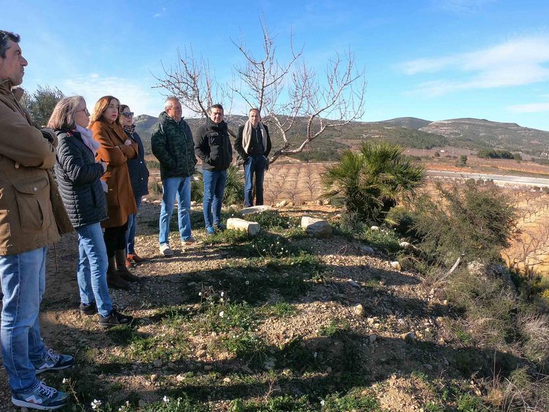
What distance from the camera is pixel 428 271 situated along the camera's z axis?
5980 millimetres

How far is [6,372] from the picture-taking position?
2762mm

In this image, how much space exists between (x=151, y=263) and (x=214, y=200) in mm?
1488

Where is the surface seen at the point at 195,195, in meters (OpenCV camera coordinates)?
(-2.04, -0.27, 9.86)

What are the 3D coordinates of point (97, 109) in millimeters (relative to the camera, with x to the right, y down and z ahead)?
(-1712, -924, 3668)

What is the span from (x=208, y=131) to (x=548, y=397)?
5.11 meters

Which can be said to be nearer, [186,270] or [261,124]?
[186,270]

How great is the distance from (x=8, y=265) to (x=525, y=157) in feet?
289

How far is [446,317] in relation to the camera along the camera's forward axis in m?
4.95

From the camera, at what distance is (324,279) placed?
482cm

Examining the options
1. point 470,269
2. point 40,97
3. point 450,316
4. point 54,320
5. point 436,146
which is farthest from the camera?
point 436,146

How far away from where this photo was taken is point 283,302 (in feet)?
13.6

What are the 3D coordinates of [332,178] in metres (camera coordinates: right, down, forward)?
(1.20, -0.56, 7.97)

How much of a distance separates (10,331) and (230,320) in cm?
190

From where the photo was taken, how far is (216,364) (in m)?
3.16

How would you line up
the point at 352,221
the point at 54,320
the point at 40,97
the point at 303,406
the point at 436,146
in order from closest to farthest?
the point at 303,406 < the point at 54,320 < the point at 352,221 < the point at 40,97 < the point at 436,146

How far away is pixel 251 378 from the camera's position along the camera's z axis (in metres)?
3.06

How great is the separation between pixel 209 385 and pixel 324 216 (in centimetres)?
512

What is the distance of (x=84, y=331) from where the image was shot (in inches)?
131

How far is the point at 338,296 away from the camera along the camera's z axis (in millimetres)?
4550

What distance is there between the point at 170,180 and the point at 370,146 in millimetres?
4790

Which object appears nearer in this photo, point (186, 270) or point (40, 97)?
point (186, 270)
